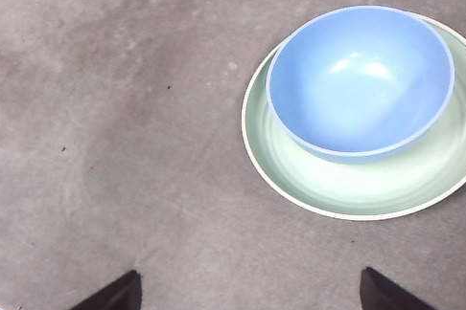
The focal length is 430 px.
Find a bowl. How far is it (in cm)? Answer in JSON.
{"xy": [360, 80], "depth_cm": 38.5}
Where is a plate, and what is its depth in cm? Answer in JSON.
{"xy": [386, 182], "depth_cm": 33.9}
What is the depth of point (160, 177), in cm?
39.4
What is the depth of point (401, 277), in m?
0.312
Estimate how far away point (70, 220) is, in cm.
39.7
